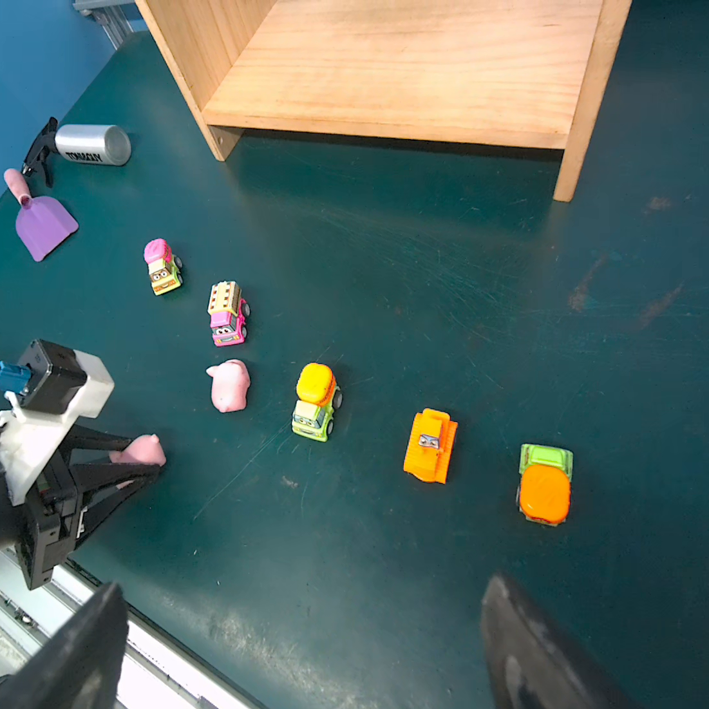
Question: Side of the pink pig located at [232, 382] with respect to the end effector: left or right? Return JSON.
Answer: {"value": "left"}

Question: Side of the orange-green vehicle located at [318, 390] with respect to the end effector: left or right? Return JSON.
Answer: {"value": "right"}

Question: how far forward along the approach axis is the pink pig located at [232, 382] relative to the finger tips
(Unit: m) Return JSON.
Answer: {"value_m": 0.256}

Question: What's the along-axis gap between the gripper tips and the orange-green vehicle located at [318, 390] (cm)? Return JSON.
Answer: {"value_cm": 21.8}

